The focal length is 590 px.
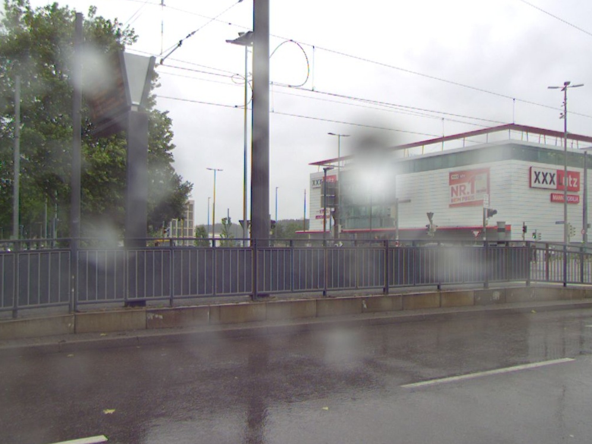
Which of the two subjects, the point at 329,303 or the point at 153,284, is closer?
the point at 153,284

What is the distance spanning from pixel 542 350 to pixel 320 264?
6.61 metres

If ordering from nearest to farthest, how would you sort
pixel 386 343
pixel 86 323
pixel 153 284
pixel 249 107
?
pixel 86 323 → pixel 153 284 → pixel 249 107 → pixel 386 343

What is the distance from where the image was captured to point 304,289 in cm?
1004

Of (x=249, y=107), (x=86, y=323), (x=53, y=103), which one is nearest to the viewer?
(x=86, y=323)

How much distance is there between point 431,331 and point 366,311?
78.8 inches

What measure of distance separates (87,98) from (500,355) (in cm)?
974

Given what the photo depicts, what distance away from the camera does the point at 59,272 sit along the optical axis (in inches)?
295

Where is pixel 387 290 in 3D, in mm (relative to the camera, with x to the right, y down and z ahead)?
(1651, 1207, 10800)

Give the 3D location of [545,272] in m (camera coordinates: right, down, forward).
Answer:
(5.67, 1.12, 13.92)

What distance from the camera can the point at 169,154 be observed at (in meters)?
39.8

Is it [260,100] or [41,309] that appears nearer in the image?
[41,309]

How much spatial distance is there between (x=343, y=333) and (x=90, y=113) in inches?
214

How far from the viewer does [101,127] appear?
29.6 feet

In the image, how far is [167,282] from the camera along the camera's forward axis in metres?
8.43

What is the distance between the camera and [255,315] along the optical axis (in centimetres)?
906

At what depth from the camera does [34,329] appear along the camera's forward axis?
7107 millimetres

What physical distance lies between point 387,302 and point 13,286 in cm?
637

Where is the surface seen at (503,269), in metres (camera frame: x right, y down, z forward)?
(4.46, 0.99, 13.10)

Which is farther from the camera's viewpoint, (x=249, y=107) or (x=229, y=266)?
(x=249, y=107)

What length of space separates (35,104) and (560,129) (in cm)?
4127

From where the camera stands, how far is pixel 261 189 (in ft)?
32.2

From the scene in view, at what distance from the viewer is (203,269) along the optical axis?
872 cm
